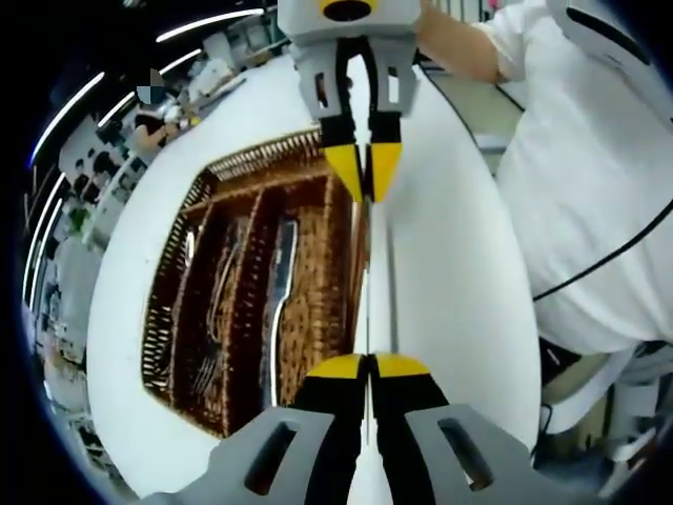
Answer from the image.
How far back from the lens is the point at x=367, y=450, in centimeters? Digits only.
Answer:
12.5
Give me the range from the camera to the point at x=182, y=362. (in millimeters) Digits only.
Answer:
169
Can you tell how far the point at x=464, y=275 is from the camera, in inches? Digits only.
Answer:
7.1
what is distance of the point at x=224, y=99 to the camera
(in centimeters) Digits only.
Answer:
68.9
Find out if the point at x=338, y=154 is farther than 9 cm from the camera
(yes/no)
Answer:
yes
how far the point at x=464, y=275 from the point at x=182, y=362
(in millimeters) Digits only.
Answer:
306
